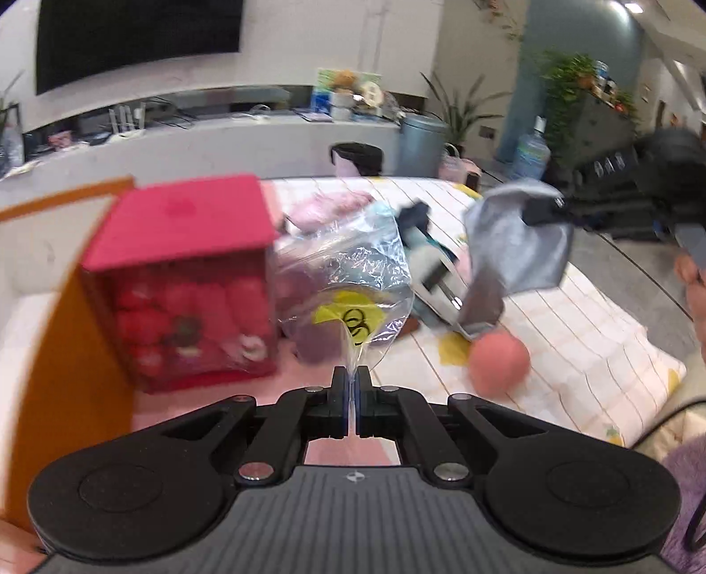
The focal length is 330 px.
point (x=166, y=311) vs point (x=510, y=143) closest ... point (x=166, y=311)
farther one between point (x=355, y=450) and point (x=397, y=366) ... point (x=397, y=366)
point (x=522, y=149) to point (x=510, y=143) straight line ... 15 centimeters
